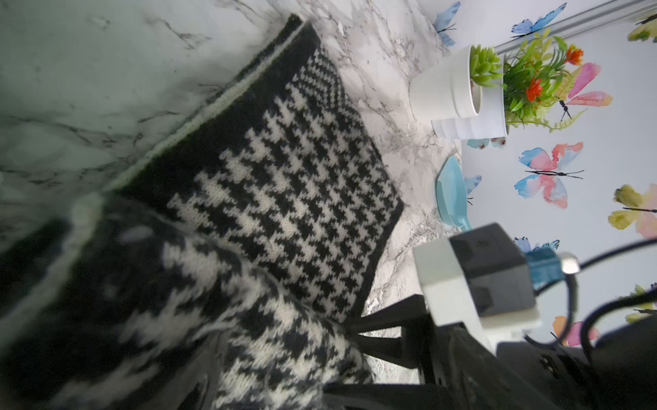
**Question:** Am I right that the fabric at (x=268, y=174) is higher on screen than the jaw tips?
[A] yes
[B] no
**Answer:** [A] yes

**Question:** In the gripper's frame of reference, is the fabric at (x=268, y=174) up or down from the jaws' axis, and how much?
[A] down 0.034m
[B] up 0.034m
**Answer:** [B] up 0.034m

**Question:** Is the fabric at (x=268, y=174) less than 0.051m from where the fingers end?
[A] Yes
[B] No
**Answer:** [B] No

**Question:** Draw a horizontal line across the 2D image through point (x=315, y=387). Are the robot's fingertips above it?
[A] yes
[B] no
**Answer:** [A] yes

